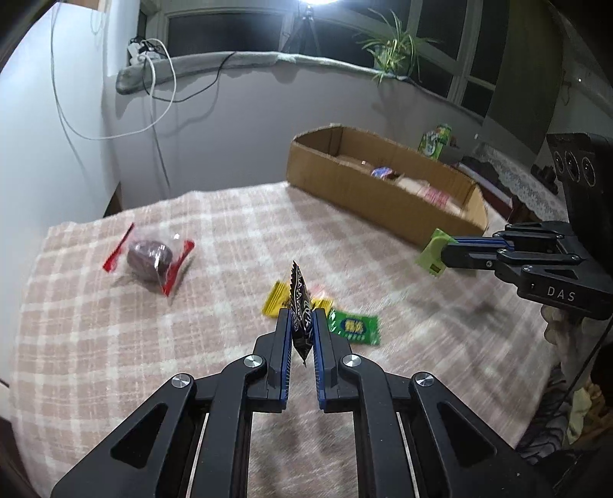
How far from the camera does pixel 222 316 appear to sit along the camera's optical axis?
0.164 meters

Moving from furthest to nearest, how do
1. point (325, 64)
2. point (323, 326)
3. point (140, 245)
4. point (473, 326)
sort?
point (325, 64) → point (473, 326) → point (140, 245) → point (323, 326)

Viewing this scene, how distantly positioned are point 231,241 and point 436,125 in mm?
1005

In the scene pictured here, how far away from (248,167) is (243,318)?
59.6cm

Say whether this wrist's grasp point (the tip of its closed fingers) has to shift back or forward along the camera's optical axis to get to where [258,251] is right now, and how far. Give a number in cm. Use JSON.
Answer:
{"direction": "forward", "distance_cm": 8.5}

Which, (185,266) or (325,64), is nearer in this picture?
(185,266)

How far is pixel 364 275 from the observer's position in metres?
0.212

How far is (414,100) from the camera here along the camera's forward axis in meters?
0.665

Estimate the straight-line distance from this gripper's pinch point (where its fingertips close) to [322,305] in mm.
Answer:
40

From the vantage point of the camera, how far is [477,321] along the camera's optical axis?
18.3 cm

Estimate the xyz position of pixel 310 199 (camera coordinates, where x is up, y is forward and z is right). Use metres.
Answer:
(0.068, 0.286, 0.011)

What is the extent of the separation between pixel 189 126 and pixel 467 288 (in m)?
0.679

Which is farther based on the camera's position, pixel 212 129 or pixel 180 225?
pixel 212 129

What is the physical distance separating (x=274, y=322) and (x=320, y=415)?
75mm

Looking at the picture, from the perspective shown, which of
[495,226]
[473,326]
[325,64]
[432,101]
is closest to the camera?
[473,326]

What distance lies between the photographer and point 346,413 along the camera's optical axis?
0.124m

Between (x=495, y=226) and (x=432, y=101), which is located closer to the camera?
(x=495, y=226)

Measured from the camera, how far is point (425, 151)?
81.3 cm

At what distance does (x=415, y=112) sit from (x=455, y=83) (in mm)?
1519

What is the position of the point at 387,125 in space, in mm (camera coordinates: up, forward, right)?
(466, 718, 309)

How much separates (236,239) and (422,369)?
0.657 ft

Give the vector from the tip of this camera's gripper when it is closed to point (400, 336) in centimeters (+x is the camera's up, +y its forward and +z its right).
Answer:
(-3.2, 3.9, 8.0)

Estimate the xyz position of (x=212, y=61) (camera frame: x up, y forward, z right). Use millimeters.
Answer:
(473, 398, -219)

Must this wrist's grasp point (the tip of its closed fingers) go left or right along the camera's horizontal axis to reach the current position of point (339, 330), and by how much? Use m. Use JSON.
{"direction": "right", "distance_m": 0.027}

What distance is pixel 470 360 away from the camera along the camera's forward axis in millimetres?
153

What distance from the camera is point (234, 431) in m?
0.045

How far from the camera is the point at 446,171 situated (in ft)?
1.021
